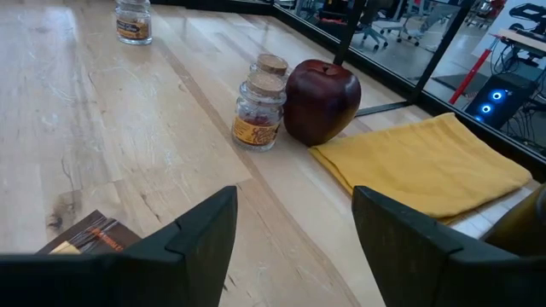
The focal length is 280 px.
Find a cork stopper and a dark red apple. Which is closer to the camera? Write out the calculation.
Cork stopper: at (271, 64), depth: about 25.3 cm
Dark red apple: at (322, 85), depth: about 22.5 cm
Compare the depths: 22.5 < 25.3
Closer: dark red apple
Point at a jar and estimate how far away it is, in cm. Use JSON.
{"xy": [133, 17], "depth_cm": 34.1}
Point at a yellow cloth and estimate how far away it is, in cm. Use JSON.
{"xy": [421, 161], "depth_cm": 28.4}
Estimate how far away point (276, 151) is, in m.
0.25
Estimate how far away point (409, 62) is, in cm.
344.8
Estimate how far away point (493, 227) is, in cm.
22.2
